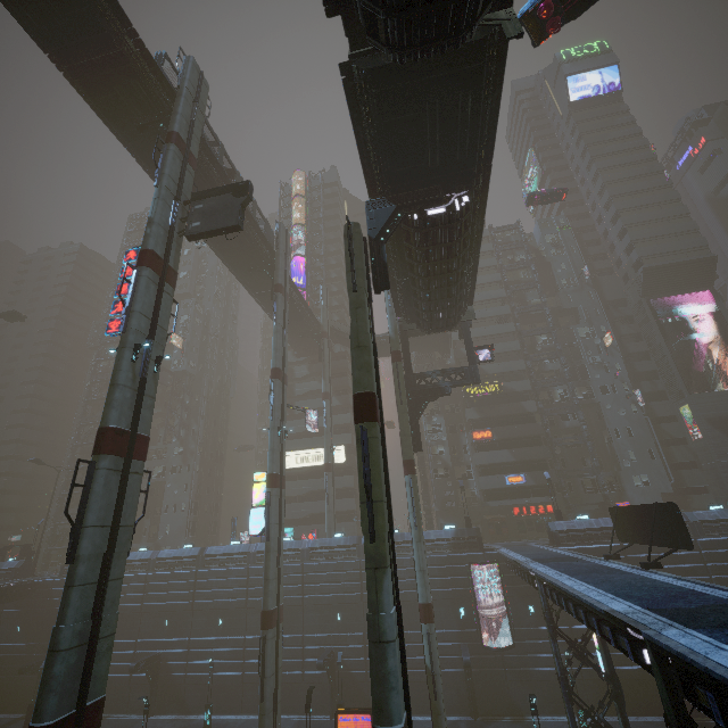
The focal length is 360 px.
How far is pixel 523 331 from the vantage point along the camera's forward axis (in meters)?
53.5

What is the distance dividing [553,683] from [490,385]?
30.9m

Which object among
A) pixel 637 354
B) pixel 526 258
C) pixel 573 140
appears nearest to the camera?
pixel 637 354

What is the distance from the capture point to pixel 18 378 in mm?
74562

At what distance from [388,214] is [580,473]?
1839 inches

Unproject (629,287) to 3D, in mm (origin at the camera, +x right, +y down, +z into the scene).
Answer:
(39973, -11555, 54781)

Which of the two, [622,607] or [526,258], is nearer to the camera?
[622,607]

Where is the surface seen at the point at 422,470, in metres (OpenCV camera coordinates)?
(8.14, 14.77, 50.56)

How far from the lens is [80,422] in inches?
2520

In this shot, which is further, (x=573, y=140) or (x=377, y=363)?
(x=573, y=140)

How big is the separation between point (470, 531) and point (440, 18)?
124ft

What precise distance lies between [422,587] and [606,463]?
39840 millimetres

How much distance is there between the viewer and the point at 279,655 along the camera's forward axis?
24.9 metres

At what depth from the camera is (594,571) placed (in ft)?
59.1

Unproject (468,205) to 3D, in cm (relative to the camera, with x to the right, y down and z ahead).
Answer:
(496, -756, 1734)

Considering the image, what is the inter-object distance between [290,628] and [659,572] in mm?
32346

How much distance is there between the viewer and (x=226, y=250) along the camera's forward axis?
36688 millimetres

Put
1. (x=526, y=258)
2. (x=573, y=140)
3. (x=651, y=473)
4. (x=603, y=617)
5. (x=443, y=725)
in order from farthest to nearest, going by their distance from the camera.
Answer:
(x=573, y=140)
(x=526, y=258)
(x=651, y=473)
(x=443, y=725)
(x=603, y=617)

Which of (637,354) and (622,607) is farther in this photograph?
(637,354)

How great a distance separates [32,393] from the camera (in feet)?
237

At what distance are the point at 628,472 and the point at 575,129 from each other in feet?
192

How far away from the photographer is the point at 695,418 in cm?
4503

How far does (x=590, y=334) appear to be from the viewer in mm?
53375
